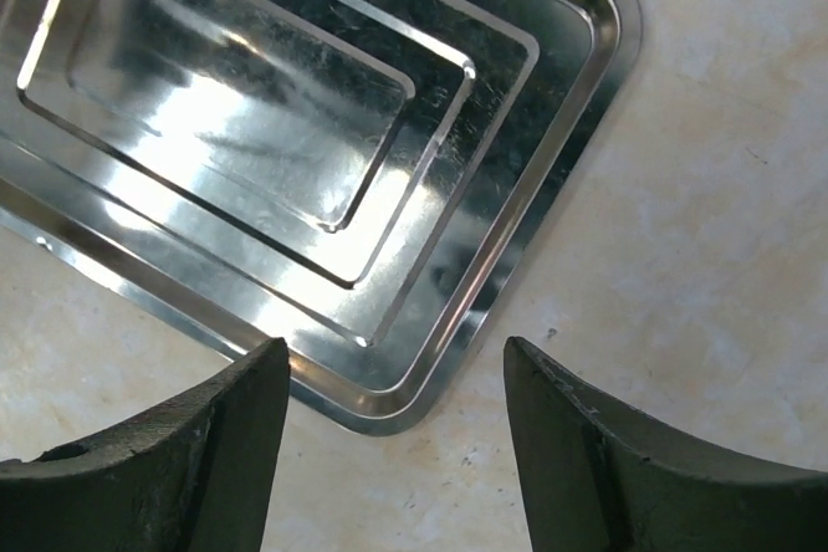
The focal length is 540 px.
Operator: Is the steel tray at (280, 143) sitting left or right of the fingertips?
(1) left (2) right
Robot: (1)
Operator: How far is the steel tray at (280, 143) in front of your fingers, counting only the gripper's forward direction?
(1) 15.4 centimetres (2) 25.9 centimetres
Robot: (1)
